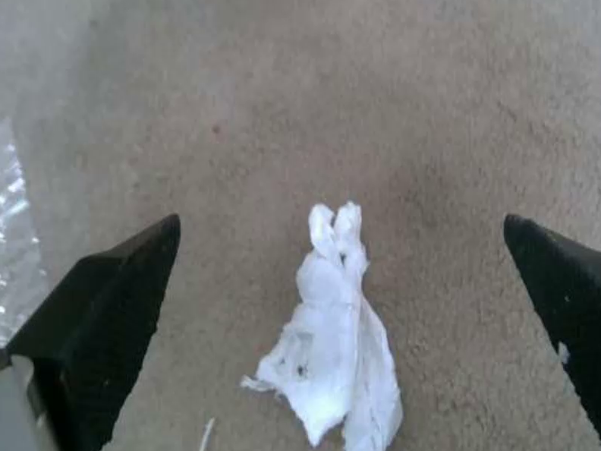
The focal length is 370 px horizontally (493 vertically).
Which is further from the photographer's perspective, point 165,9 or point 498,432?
point 165,9

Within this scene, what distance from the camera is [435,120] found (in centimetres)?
24.7

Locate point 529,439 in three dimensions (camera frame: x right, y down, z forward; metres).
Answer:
(0.113, 0.079, 0.180)

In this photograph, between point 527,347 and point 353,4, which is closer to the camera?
point 527,347

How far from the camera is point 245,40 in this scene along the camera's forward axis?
0.297 metres

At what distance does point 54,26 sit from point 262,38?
0.198 meters

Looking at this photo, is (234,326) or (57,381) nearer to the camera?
(57,381)

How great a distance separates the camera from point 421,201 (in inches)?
9.04

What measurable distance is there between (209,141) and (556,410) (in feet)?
0.793

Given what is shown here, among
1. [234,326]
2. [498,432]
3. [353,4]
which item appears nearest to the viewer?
[498,432]

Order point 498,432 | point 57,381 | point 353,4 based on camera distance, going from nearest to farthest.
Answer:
point 57,381 < point 498,432 < point 353,4

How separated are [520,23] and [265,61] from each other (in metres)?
0.187

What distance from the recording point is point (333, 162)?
0.249 m

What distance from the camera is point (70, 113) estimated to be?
0.300 meters

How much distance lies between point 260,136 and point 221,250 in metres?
0.068

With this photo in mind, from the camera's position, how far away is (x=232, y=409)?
0.686ft

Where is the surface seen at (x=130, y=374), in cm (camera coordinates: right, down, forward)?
(-4.2, 2.8, 9.3)

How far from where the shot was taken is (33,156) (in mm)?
291

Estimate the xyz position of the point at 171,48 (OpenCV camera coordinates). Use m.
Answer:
(-0.105, -0.108, 0.306)

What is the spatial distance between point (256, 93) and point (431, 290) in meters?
0.163

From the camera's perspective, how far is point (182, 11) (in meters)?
0.318

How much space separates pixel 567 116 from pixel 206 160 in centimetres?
24.1

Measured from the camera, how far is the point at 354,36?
282mm
